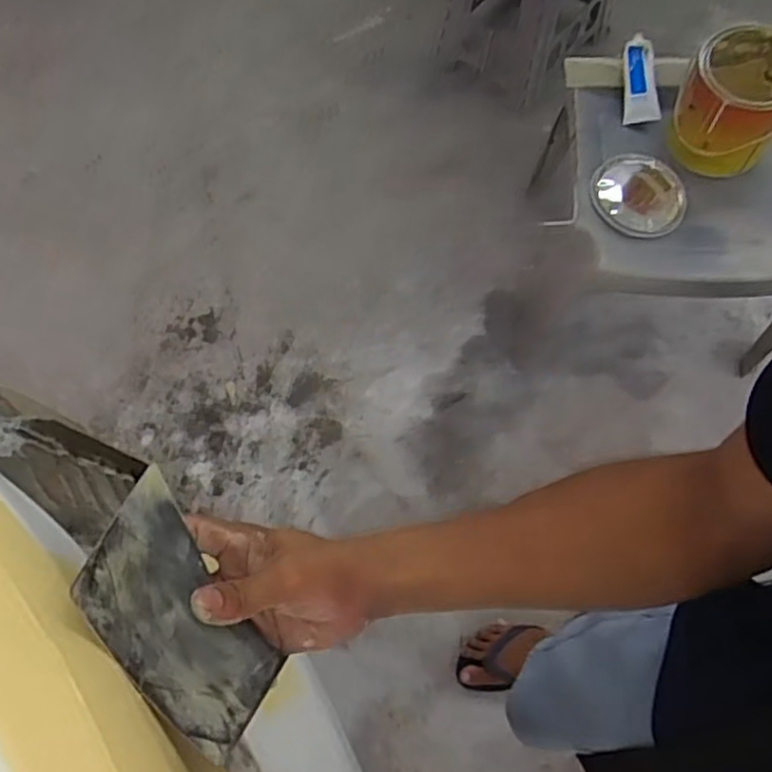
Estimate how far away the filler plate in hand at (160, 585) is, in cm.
37.2
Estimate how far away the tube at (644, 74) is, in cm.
116.5
